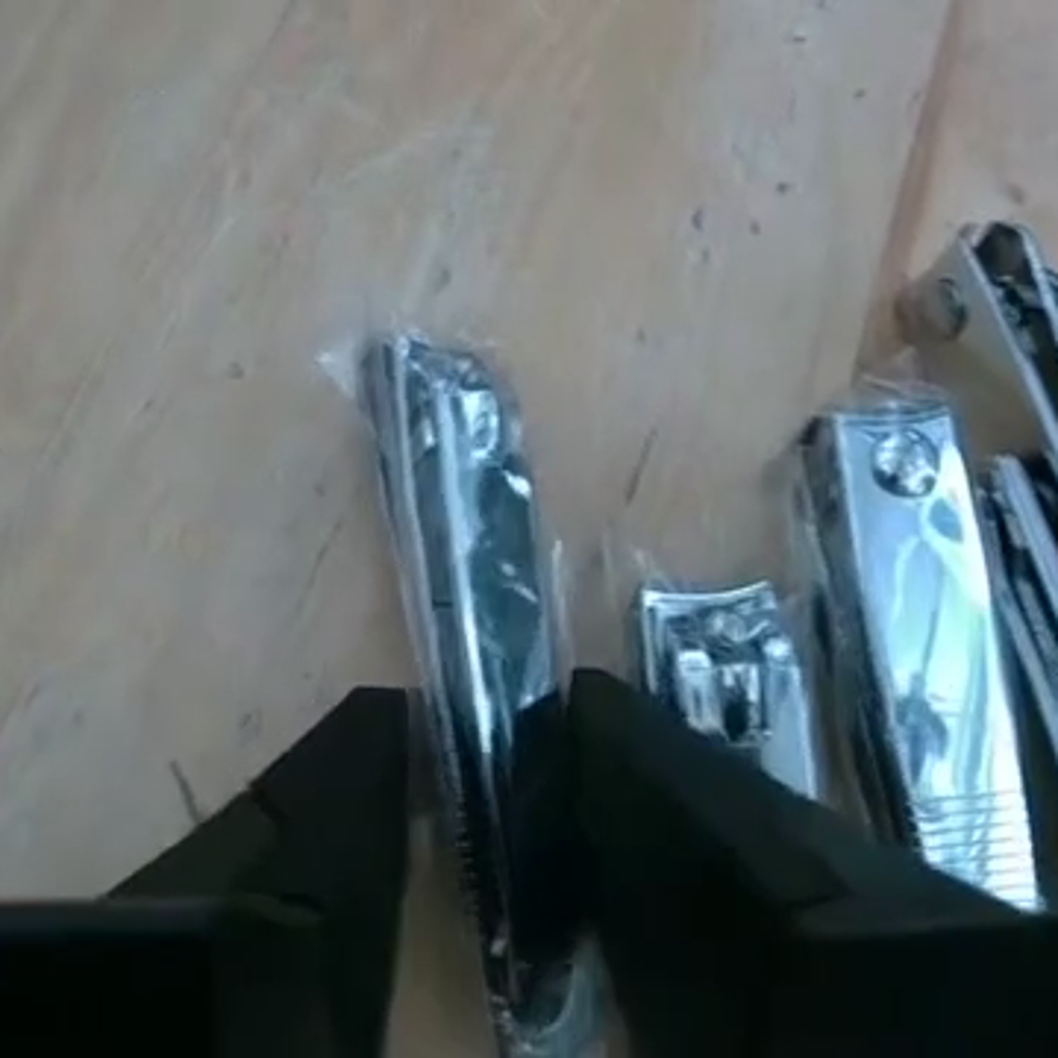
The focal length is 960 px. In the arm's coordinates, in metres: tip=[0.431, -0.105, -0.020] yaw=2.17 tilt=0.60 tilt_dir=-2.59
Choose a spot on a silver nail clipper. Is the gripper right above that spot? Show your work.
Silver nail clipper: pixel (1003, 327)
Where the gripper would land: (481, 705)
Error right in the image ≈ 0.055 m
Error up in the image ≈ 0.038 m
Image right, in the arm's axes = (cos(yaw), sin(yaw)) = (cos(2.17), sin(2.17)) = (-0.564, 0.826)
Image up, in the arm's axes = (-sin(yaw), cos(yaw)) = (-0.826, -0.564)
Move = error right · image right + error up · image up = 0.055 · (-0.564, 0.826) + 0.038 · (-0.826, -0.564) = (-0.062, 0.024) m
Target = tip + move = (0.431, -0.105) + (-0.062, 0.024) = (0.369, -0.081) m
Distance to move = √((-0.062)² + 0.024²) = 0.066 m
Lined up (within 0.02 m)? 0.066 ≥ 0.02, so no
